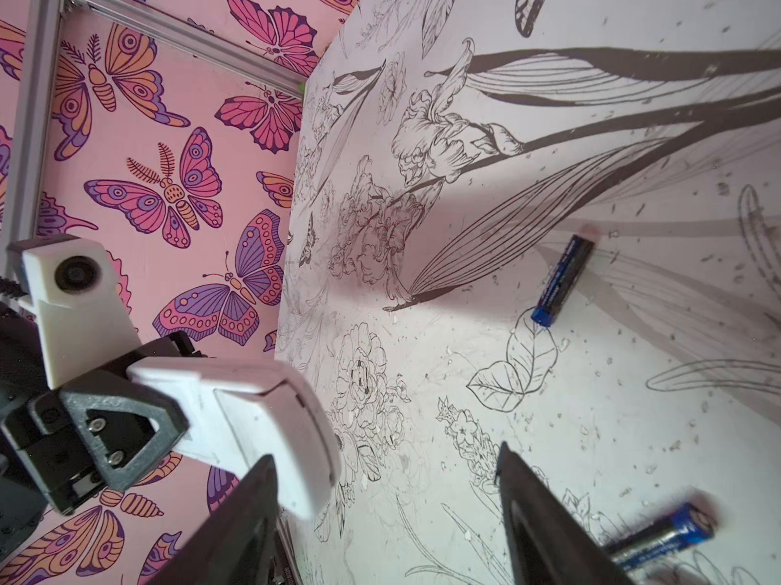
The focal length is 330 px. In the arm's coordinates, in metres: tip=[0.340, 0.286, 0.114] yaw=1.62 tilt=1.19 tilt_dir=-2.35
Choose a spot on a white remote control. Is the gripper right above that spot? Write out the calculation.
White remote control: at (251, 405)
Where the gripper would land: (583, 442)
Gap right in the picture ≈ -0.037 m
Gap up in the picture ≈ 0.017 m
Picture right, in the arm's axes = (cos(yaw), sin(yaw)) = (cos(1.62), sin(1.62)) = (-0.049, 0.999)
Picture up, in the arm's axes = (-sin(yaw), cos(yaw)) = (-0.999, -0.049)
Move = gap right · picture right + gap up · picture up = -0.037 · (-0.049, 0.999) + 0.017 · (-0.999, -0.049) = (-0.015, -0.038) m
Target = tip + move = (0.340, 0.286) + (-0.015, -0.038) = (0.325, 0.248) m
Distance to move = √((-0.015)² + (-0.038)²) = 0.041 m
Lined up (within 0.02 m)? 0.041 ≥ 0.02, so no
